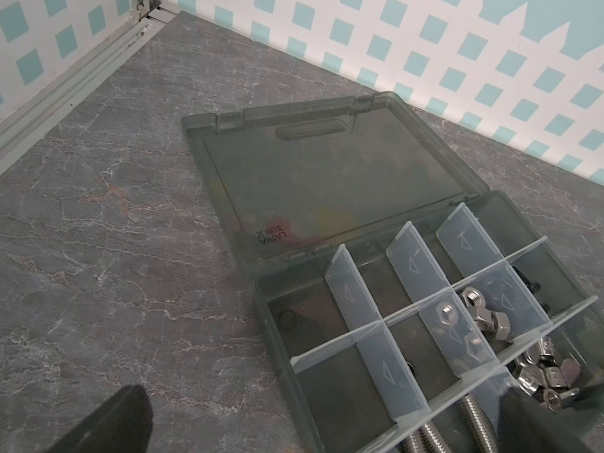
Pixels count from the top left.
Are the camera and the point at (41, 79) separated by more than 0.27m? Yes.
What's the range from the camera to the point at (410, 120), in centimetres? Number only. 47.4
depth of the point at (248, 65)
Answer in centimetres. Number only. 47.4
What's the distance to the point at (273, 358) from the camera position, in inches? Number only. 10.9
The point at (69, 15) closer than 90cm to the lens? Yes.
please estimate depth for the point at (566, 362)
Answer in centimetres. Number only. 32.1
